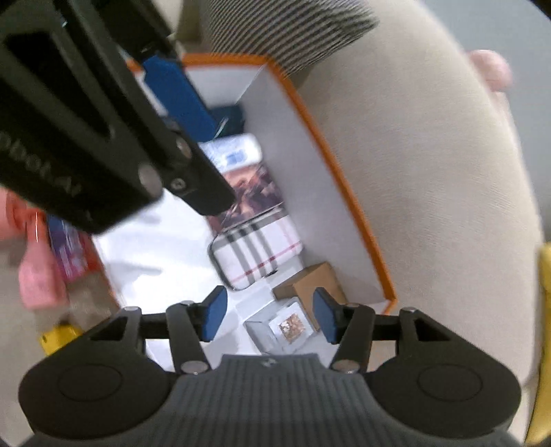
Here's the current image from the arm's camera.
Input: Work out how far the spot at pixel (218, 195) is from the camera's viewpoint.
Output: 10.7 cm
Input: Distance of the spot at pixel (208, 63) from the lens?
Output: 21.1 cm
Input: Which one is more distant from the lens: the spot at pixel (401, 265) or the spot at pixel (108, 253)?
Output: The spot at pixel (401, 265)
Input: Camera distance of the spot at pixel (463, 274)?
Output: 22.5 cm
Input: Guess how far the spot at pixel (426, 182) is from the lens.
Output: 23.7 cm
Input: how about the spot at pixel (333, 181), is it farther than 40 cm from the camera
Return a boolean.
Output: False
